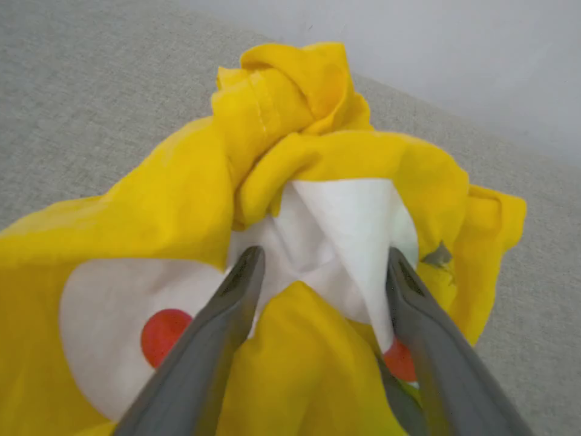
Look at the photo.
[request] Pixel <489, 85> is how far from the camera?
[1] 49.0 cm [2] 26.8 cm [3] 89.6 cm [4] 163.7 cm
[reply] 2
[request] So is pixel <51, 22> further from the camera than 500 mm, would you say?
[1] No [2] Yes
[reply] 1
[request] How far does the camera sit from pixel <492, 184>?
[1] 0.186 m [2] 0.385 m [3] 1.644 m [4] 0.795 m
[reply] 1
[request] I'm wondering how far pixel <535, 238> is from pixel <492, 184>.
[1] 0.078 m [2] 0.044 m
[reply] 2
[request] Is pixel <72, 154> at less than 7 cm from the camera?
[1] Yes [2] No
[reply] 2
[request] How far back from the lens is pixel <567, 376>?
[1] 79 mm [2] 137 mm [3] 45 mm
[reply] 2
